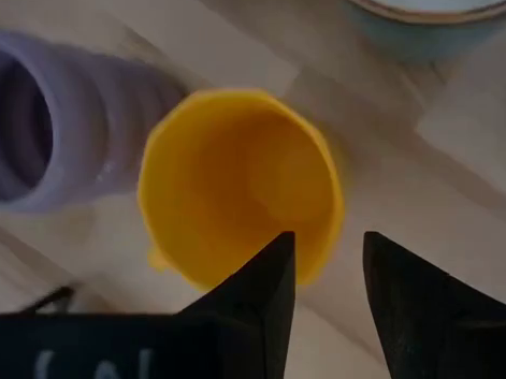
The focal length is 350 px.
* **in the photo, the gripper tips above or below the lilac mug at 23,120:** Below
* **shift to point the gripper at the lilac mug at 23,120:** Left 15.4 centimeters and up 2.8 centimeters
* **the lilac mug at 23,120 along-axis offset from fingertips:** 8.0 centimeters
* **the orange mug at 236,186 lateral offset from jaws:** Left 5.3 centimeters
